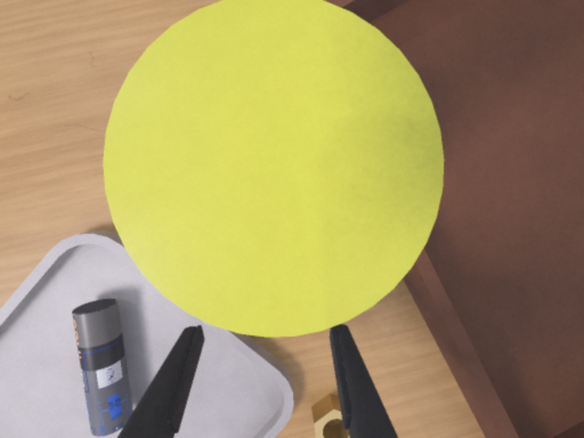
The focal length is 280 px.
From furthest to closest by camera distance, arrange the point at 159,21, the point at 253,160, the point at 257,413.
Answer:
the point at 257,413, the point at 159,21, the point at 253,160

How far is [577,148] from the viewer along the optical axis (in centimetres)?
17.2

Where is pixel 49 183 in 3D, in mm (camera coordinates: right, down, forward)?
(-138, -20, 161)

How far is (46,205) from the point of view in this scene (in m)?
0.163

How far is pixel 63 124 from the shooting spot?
0.520 feet

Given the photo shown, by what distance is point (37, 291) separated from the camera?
164 millimetres

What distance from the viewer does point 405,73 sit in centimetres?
2.5

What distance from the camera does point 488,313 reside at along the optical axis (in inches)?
7.11

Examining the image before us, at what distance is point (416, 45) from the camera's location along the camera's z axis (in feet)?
0.528

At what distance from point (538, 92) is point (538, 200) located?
0.208ft

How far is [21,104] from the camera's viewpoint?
6.15 inches

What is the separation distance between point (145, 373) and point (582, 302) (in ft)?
0.918

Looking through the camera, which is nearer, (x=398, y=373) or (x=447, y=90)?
(x=447, y=90)

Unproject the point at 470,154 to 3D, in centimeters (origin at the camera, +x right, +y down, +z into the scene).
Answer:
(10.6, -3.8, 16.9)

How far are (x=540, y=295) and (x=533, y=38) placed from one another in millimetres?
156

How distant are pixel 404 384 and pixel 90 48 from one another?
0.902ft

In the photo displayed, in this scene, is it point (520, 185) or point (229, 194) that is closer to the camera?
point (229, 194)
